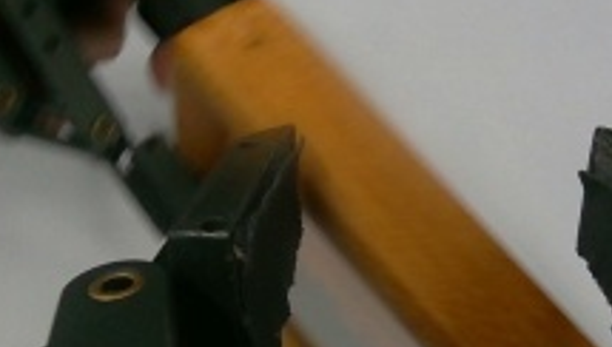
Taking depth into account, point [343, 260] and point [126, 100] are 24 cm apart.
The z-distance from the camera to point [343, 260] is 14 cm.
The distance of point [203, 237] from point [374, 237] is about 6 cm.
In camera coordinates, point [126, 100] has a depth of 35 cm.
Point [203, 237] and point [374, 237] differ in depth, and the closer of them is point [203, 237].
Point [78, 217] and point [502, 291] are 23 cm apart.
